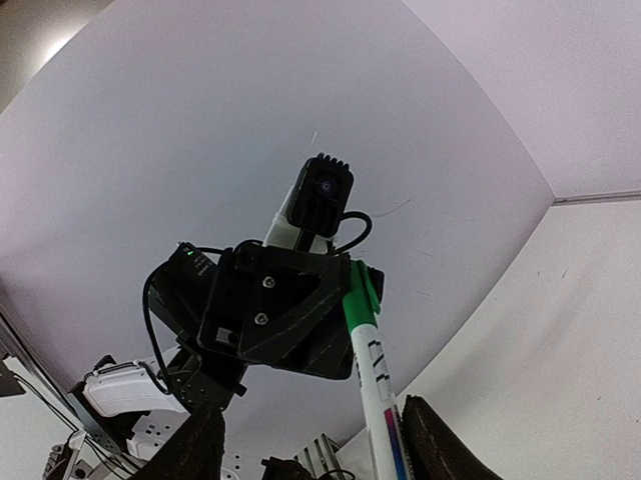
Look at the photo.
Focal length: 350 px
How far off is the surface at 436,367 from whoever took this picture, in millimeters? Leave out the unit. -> 592
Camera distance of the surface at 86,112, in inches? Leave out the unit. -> 20.6
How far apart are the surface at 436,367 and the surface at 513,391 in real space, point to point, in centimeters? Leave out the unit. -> 19.3
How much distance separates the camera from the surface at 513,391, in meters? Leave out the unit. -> 0.408
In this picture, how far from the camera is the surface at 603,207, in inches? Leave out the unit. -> 19.9
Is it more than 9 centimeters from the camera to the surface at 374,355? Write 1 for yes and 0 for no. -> 1
